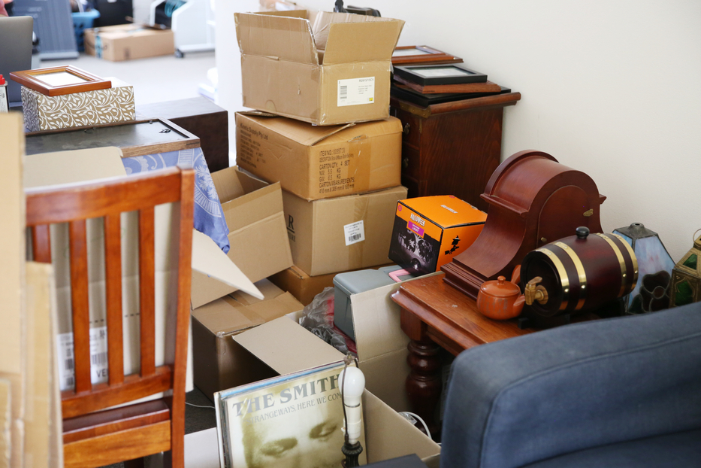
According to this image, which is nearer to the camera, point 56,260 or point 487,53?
point 56,260

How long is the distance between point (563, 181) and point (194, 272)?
1112 mm

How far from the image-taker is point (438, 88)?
2.00 metres

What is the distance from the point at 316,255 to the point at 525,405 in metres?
1.13

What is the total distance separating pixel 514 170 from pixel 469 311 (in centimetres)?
36

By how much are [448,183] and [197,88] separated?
3.71 meters

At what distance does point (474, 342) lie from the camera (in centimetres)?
142

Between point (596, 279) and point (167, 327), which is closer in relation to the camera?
point (167, 327)

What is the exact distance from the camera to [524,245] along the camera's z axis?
1.52 meters

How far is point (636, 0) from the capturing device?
169cm

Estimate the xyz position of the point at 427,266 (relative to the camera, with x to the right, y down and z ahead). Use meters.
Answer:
(0.21, 0.09, 1.79)

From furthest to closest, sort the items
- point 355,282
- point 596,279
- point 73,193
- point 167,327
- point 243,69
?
1. point 243,69
2. point 355,282
3. point 596,279
4. point 167,327
5. point 73,193

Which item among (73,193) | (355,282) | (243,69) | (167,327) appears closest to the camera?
(73,193)

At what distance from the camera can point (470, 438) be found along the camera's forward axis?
3.48 feet

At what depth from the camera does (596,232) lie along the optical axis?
5.26ft

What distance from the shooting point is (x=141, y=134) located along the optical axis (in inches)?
72.5

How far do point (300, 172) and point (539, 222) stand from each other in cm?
79

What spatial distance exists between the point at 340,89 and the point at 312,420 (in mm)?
970

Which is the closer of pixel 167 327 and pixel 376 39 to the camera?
pixel 167 327

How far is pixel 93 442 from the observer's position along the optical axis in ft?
3.48

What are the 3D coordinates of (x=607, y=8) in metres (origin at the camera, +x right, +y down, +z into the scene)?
(0.71, -0.62, 1.76)

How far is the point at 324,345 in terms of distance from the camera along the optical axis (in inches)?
69.9

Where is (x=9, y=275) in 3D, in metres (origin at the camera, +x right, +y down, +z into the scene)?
(-0.44, 0.05, 0.84)
